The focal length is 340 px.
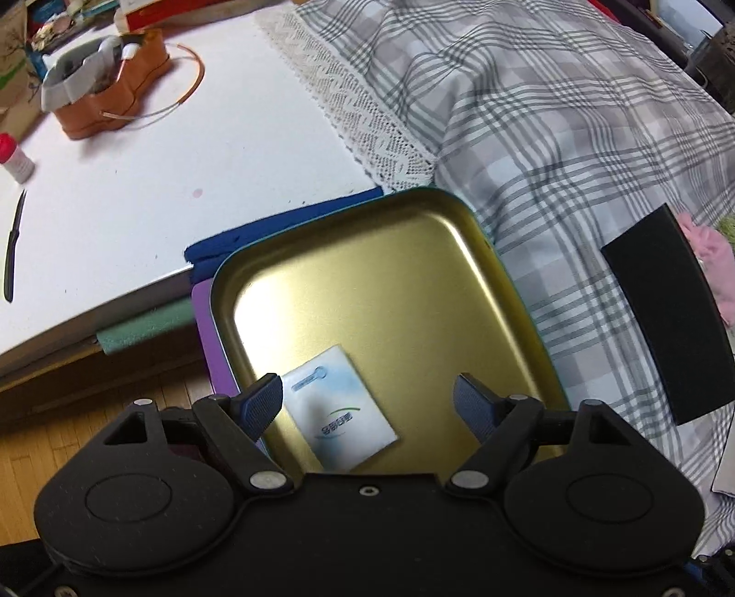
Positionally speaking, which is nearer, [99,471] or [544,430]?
[99,471]

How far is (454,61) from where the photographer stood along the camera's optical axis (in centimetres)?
25.8

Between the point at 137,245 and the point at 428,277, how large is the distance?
254 mm

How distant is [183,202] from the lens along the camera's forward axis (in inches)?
10.64

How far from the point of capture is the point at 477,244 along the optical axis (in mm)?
252

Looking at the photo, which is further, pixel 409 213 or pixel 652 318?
pixel 409 213

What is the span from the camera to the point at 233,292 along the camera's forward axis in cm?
23.1

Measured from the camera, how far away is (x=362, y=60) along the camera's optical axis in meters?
0.313

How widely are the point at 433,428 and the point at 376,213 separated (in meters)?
0.162

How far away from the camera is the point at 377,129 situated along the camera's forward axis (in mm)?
305

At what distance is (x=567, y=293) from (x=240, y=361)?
0.234 metres

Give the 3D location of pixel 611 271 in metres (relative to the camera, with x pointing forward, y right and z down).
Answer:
(0.204, 0.174, -0.021)

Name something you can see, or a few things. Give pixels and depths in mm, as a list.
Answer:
- long black box (666,312): 175 mm
- white tissue pack (340,409): 196 mm
- orange case (110,97): 249 mm
- white table (161,161): 280 mm
- gold metal tray (368,285): 249 mm

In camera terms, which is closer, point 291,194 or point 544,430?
point 544,430

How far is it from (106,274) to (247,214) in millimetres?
145

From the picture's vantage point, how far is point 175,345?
44.1cm

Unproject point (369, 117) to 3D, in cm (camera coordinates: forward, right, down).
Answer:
(30.8, -0.2, -18.2)

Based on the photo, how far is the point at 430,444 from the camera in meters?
0.223
